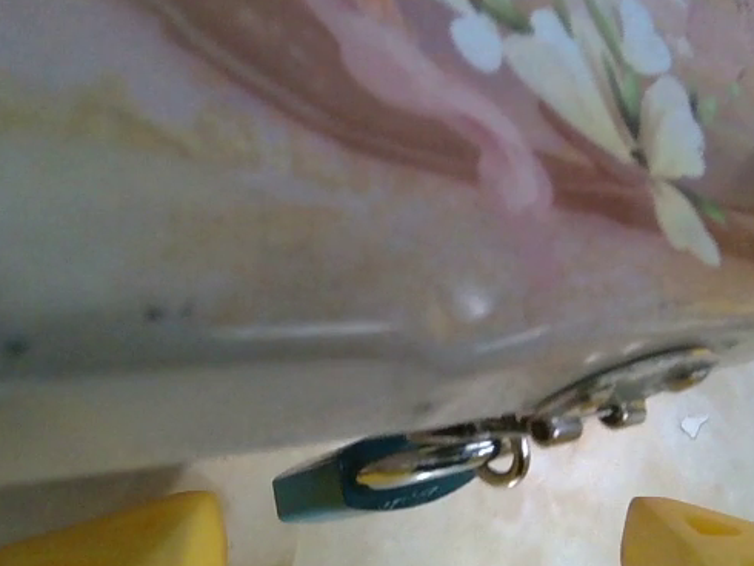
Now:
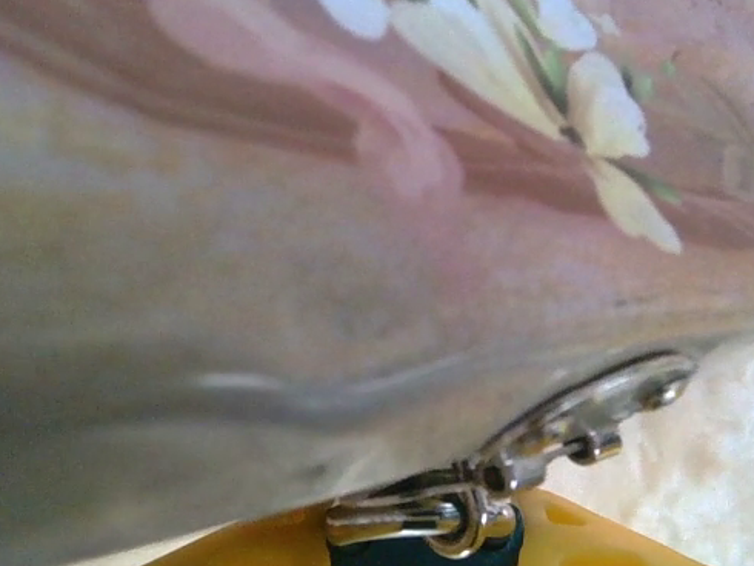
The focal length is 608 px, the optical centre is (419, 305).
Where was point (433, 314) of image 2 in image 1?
moved
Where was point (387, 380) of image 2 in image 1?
moved
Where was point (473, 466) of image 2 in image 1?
moved
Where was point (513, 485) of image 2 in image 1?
moved
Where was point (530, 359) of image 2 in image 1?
moved
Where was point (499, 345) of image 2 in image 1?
moved
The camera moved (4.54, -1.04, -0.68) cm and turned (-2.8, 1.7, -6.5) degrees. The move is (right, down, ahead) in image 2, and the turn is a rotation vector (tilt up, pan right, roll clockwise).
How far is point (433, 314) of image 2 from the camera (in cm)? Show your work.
In image 1: it moved, so can't triangulate
Depth by eye ~ 6.1 cm
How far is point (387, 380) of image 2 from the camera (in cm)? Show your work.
In image 1: it moved, so can't triangulate
Depth by eye ~ 5.8 cm
